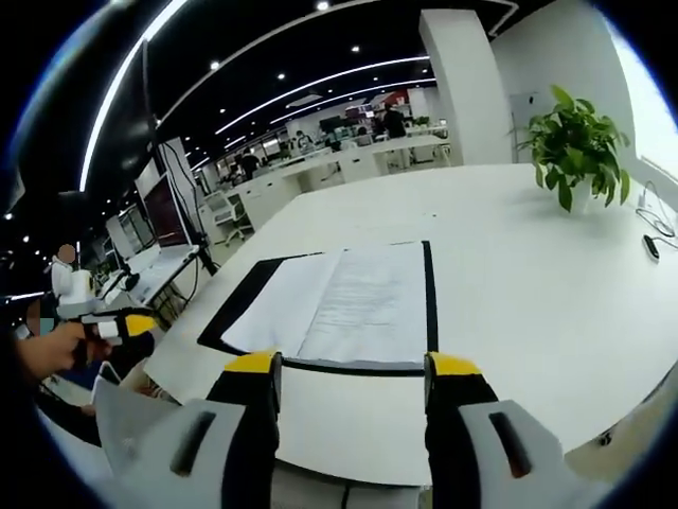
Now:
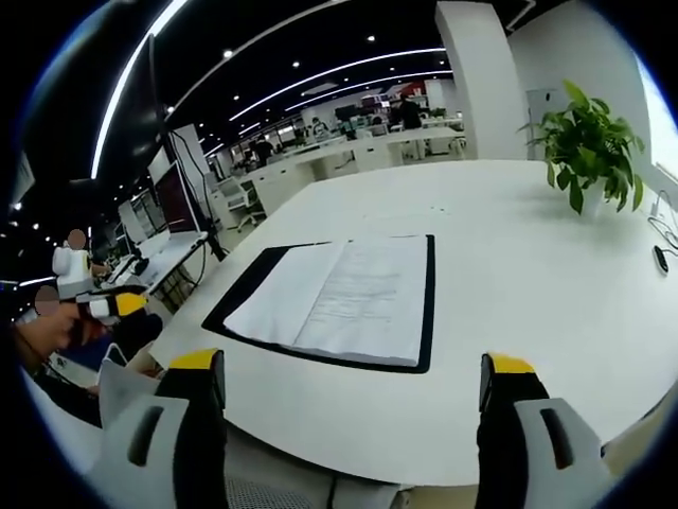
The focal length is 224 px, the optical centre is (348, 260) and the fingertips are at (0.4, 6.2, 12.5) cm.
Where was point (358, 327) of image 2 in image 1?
[363, 335]
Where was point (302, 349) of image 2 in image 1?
[306, 360]
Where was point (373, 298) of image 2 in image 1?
[375, 306]
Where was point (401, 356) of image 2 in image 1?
[411, 361]
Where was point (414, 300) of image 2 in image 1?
[417, 306]
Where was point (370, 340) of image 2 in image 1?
[376, 348]
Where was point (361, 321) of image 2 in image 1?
[366, 329]
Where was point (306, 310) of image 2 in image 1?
[307, 320]
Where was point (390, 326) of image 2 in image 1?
[395, 332]
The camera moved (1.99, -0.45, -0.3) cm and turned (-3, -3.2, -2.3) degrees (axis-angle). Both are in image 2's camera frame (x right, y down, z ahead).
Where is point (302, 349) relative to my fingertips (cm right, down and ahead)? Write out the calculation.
Match in image 1: (306, 360)
Lens distortion: small
With the camera's turn undone = (306, 360) rotated by (3, 3.2, 2.3) degrees = (316, 344)
Disparity in x = 316 - 302 = 14 px
Pixels from centre = 316 - 348 = -32 px
Depth = (focal length * move right - pixels from centre * move ahead) / disparity = (224 * 1.99 - (-32) * (-0.3)) / 14 = (445.76 - 9.6) / 14 = 436.16 / 14 = 31.2 cm
Right of the camera: about -6.8 cm
Down from the camera: about 13.2 cm
Offset = (right, down, depth) - fingertips = (-6.8, 13.2, 31.2) - (0.4, 6.2, 12.5) = (-7.2, 7.0, 18.7) cm
Is that point where the fingertips would close? no
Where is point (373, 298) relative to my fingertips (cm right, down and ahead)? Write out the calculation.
Match in image 1: (375, 306)
Lens distortion: small
With the camera's turn undone = (375, 306) rotated by (3, 3.2, 2.3) degrees = (386, 296)
Disparity in x = 386 - 373 = 13 px
Pixels from centre = 386 - 348 = 38 px
Depth = (focal length * move right - pixels from centre * move ahead) / disparity = (224 * 1.99 - 38 * (-0.3)) / 13 = (445.76 - (-11.4)) / 13 = 457.16 / 13 = 35.2 cm
Right of the camera = (x - centre x) * depth / focal length = (373 - 348) * 35.2 / 224 = 3.9 cm
Down from the camera = (y - centre y) * depth / focal length = (298 - 260) * 35.2 / 224 = 6.0 cm
Offset = (right, down, depth) - fingertips = (3.9, 6.0, 35.2) - (0.4, 6.2, 12.5) = (3.5, -0.2, 22.7) cm
Is that point where the fingertips would close? no
